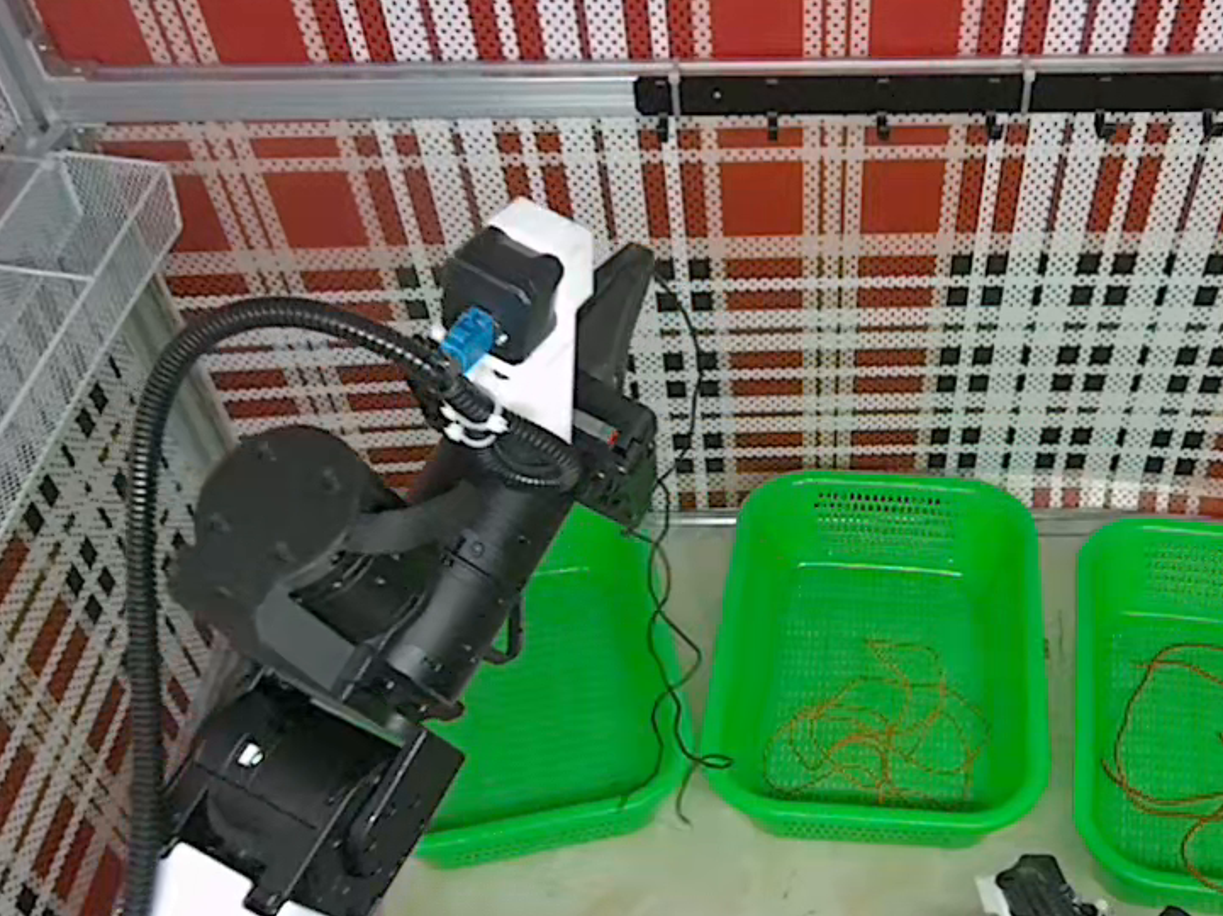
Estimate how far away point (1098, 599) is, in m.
1.077
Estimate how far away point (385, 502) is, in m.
0.400
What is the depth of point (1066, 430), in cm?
121.8
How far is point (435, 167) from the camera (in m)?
0.978
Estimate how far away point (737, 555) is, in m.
1.082
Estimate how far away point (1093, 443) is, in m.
1.231
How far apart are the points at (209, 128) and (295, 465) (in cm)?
71.1
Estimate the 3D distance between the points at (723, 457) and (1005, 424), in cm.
28.0
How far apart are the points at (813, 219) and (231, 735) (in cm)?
73.3
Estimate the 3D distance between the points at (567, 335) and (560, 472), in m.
0.068
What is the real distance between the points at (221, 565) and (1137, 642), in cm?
89.8
